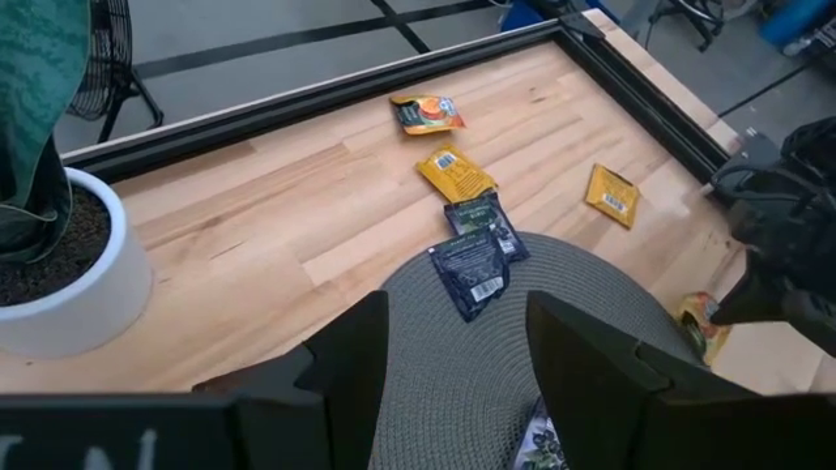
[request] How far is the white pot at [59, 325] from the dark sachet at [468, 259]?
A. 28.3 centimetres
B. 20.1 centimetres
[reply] A
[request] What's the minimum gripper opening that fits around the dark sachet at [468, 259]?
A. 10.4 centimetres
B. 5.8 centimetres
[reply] B
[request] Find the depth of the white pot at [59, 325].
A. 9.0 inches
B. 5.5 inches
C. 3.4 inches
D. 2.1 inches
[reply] A
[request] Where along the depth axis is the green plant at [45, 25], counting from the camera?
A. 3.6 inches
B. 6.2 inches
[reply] B
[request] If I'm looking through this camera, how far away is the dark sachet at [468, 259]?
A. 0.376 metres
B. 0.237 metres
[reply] A
